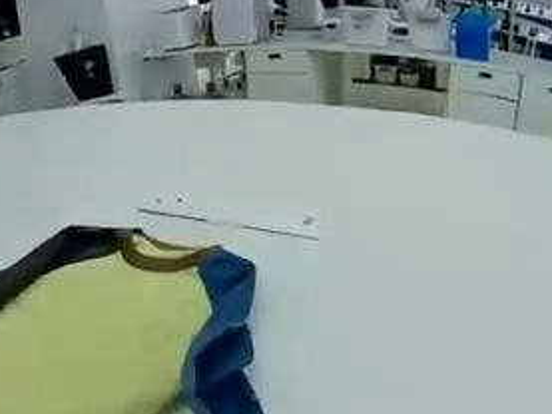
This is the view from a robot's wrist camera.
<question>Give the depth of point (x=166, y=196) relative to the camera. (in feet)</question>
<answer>2.1</answer>
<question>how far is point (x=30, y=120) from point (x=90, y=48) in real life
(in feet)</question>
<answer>4.8</answer>
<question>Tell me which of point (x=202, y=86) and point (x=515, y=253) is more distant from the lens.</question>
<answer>point (x=202, y=86)</answer>
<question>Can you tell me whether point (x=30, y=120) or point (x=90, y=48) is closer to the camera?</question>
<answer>point (x=30, y=120)</answer>
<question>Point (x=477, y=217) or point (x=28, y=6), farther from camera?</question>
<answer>point (x=28, y=6)</answer>
